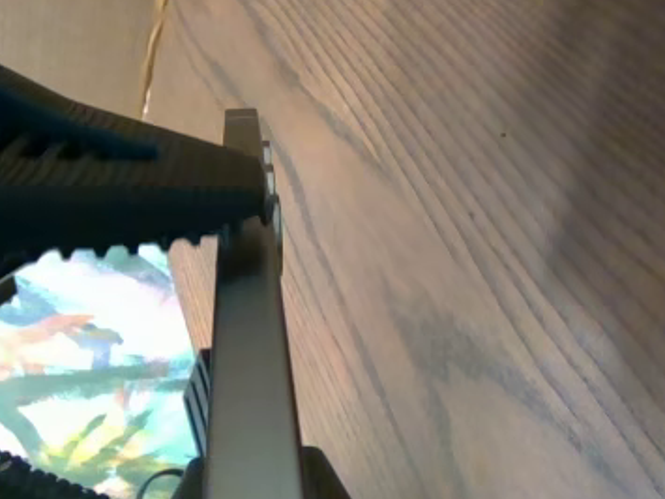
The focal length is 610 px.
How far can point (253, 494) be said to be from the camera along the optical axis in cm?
6.5

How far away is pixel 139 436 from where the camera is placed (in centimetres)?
108.9

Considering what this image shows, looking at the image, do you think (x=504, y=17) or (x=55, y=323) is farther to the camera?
(x=55, y=323)

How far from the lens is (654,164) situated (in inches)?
6.92

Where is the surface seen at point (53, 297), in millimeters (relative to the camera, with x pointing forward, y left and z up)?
(808, 393, -67)

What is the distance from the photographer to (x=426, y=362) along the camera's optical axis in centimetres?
24.9

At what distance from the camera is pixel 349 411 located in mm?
293

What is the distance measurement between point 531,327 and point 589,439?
0.123 ft

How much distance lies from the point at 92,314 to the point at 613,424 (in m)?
0.799

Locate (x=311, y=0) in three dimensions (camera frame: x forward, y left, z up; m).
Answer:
(0.341, 0.012, 0.136)

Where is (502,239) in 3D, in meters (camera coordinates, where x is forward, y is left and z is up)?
(0.218, -0.057, 0.003)

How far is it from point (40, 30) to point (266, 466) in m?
0.632

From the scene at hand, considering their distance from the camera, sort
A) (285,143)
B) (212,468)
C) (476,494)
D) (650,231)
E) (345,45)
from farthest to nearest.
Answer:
(285,143) > (345,45) > (476,494) > (650,231) > (212,468)

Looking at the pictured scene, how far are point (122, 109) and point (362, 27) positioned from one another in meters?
0.446

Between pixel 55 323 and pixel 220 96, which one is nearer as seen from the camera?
pixel 220 96

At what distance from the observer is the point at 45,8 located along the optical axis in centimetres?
56.7

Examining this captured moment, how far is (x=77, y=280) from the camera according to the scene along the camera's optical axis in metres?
0.804

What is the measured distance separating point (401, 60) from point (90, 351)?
790 mm

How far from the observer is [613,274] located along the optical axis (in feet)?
0.604

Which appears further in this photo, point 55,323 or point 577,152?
point 55,323

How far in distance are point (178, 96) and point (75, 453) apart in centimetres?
79.7

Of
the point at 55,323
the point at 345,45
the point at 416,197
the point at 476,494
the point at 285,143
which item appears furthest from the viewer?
the point at 55,323

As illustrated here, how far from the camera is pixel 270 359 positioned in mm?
82
